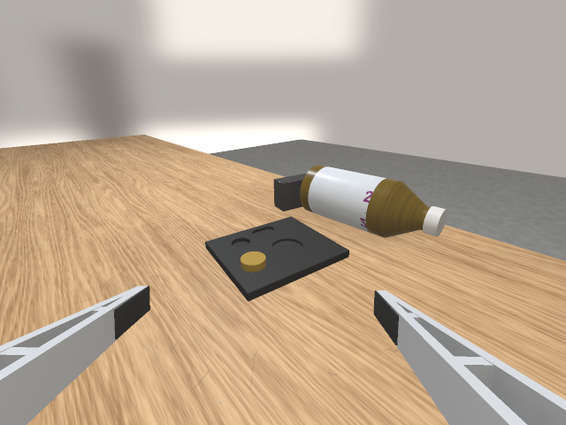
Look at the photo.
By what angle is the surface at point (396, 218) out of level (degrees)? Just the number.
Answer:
86
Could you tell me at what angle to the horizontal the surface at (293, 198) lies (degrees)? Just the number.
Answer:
90
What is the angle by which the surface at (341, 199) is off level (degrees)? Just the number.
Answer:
75
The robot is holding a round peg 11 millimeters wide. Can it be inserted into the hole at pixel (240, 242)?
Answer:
Yes
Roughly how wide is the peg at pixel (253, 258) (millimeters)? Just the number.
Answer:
24
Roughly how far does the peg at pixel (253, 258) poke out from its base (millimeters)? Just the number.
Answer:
8
